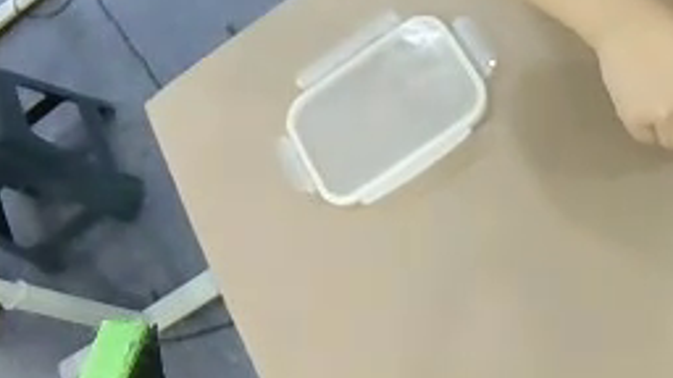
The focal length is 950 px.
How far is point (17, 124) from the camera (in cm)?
178.9
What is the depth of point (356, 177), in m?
0.896
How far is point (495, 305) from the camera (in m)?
0.809
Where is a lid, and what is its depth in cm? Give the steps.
Location: (395, 98)
Opposite edges: (290, 176), (480, 36)
Size in pixels = √((480 - 290)² + (176 - 36)²) = 236 px
True size ≈ 22.9 cm
Distance from the camera = focal length × true size / size in pixels = 950 × 22.9 / 236 = 92.2 cm
